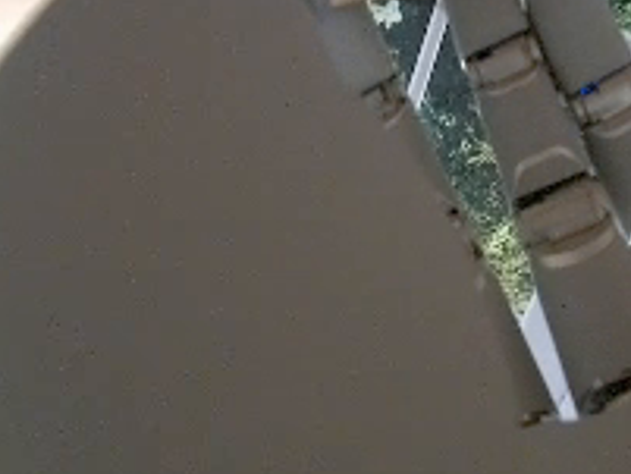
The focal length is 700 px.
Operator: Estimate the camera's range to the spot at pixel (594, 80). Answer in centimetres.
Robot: ~12.6 cm
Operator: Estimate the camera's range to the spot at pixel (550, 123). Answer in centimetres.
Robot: ~12.2 cm
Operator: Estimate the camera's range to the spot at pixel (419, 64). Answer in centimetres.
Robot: ~41.6 cm
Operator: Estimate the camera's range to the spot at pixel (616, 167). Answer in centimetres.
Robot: ~12.0 cm
